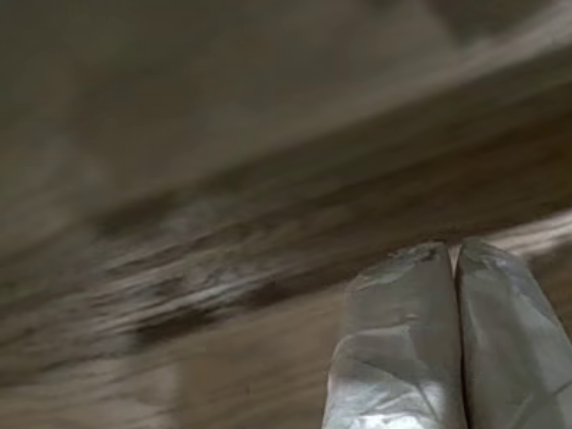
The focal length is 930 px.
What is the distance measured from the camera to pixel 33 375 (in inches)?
30.50

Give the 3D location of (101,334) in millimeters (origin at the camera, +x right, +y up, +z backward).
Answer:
(-145, -97, -752)

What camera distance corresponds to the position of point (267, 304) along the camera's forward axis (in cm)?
70.4

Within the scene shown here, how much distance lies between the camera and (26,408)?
0.778 metres

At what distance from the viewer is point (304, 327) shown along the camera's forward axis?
2.280 feet

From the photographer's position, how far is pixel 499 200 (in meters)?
0.644

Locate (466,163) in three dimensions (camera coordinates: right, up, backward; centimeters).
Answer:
(12.7, 3.5, -65.0)

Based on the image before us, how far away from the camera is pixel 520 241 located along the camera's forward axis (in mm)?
638

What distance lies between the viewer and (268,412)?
0.706 metres

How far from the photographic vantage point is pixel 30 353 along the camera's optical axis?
2.540ft

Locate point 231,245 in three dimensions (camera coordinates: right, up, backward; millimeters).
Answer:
(-39, -25, -708)

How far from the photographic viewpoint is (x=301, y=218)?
0.690 meters
